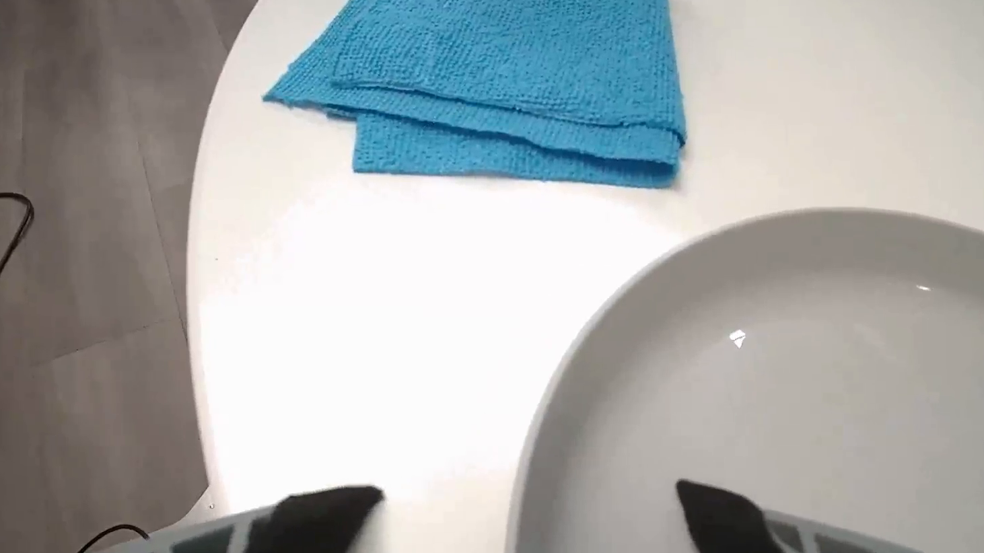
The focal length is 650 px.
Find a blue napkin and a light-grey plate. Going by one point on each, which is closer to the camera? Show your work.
Blue napkin: at (499, 54), depth ≈ 22.1 cm
Light-grey plate: at (926, 380), depth ≈ 15.2 cm
Compare the depths: 15.2 < 22.1
Closer to the camera: light-grey plate
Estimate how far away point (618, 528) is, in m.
0.122
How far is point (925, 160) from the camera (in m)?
0.220
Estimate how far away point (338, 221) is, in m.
0.175
